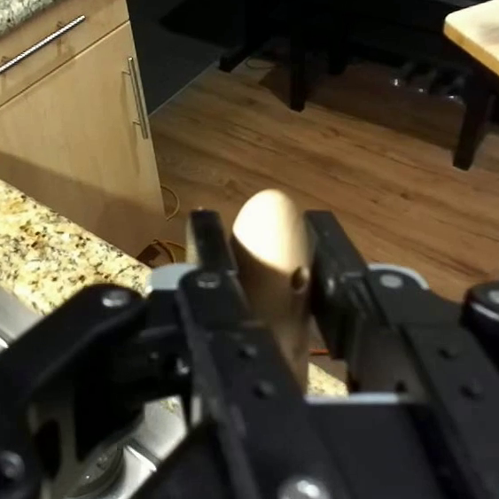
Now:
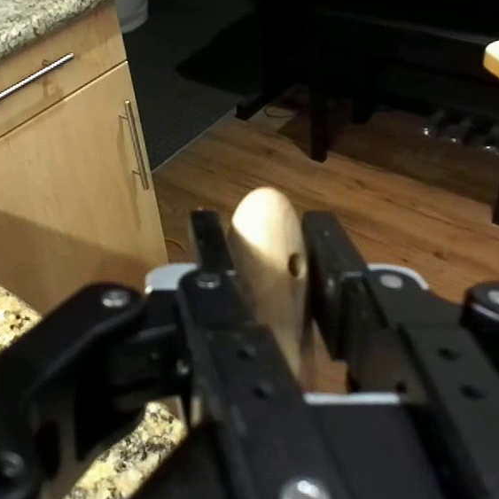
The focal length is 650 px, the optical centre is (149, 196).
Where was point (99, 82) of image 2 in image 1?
[105, 41]
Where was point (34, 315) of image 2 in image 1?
[93, 238]
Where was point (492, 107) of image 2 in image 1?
[455, 60]
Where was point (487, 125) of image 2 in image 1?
[450, 76]
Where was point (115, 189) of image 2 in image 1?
[118, 138]
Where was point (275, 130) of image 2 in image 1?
[256, 82]
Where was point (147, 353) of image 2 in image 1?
on the gripper
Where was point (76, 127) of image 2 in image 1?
[85, 82]
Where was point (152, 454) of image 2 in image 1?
hidden
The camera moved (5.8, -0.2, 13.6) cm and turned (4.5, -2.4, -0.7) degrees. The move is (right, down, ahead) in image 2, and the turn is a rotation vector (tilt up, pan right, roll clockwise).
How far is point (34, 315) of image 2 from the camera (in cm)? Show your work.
Match in image 1: (93, 238)
Lens distortion: small
Without the rotation = (93, 238) rotated by (-4.5, 2.4, 0.7) degrees = (119, 289)
Parallax in x = 119 − 34 = 85 px
Pixels from centre = 119 − 149 = -30 px
Depth = (focal length × move right − pixels from centre × move ahead) / parallax = (650 × 5.8 − (-30) × 13.6) / 85 = (3770 − (-408)) / 85 = 4178 / 85 = 49.2 cm
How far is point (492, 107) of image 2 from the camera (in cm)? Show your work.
Match in image 1: (455, 60)
Lens distortion: small
Without the rotation = (455, 60) rotated by (-4.5, 2.4, 0.7) degrees = (486, 114)
Parallax in y = 114 − 107 = 7 px, too small to triangulate
Depth ≈ 172.6 cm
